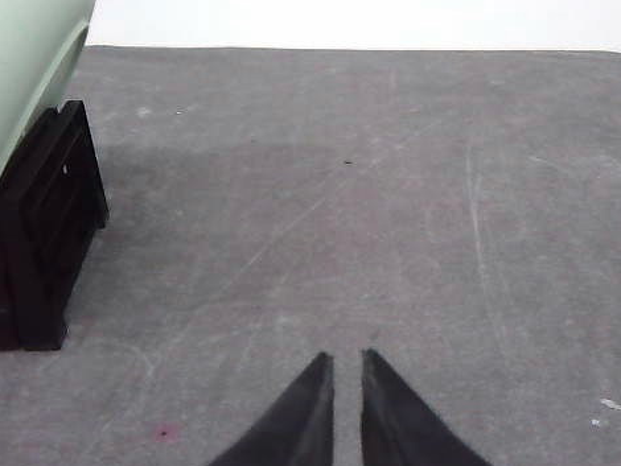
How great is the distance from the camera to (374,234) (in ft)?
1.228

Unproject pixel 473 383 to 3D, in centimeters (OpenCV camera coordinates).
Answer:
(7.5, 6.9, 27.2)

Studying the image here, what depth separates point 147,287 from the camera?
33.2 cm

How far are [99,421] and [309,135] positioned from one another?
11.94 inches

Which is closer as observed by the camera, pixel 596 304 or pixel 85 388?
pixel 85 388

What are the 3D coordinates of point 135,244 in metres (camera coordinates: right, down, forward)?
(-0.104, 0.007, 0.365)

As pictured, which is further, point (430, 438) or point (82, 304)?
point (82, 304)

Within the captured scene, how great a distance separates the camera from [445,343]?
293 millimetres

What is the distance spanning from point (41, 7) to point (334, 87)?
1.265ft

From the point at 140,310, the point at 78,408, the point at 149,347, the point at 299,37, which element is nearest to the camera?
the point at 78,408

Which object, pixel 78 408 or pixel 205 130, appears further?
pixel 205 130

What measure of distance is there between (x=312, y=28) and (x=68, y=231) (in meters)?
0.448

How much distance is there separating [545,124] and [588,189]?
117mm

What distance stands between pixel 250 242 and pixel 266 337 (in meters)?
0.084

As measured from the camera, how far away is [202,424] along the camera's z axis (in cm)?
25.5

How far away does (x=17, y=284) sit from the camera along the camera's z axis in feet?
0.895

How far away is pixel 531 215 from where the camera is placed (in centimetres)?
39.3

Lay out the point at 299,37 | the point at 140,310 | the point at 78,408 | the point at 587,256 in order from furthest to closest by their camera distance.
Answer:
the point at 299,37
the point at 587,256
the point at 140,310
the point at 78,408

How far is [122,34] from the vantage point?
0.685 m

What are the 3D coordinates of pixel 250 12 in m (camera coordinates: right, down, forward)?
(-0.067, -0.246, 0.673)

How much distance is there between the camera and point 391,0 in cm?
66.7

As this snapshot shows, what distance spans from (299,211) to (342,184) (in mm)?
49

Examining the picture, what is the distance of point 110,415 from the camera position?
26.0cm
